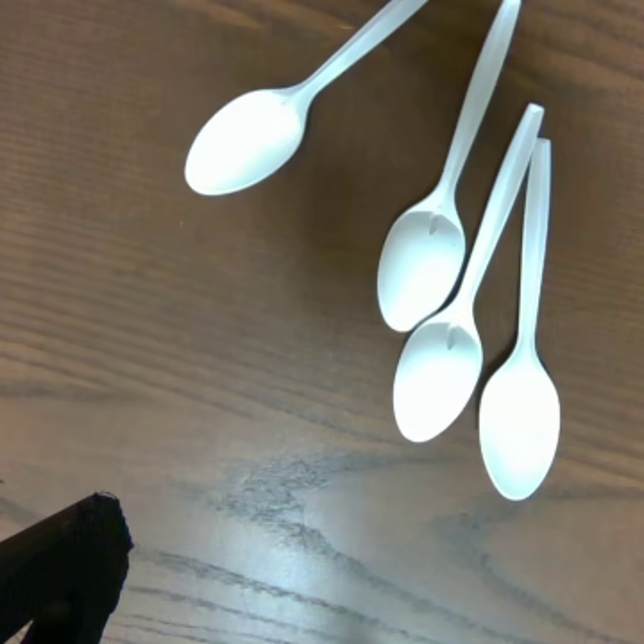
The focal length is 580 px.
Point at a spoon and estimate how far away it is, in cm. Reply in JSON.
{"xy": [440, 364], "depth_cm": 27.1}
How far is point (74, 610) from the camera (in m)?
0.083
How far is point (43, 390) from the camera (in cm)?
26.7
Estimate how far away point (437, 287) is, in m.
0.272
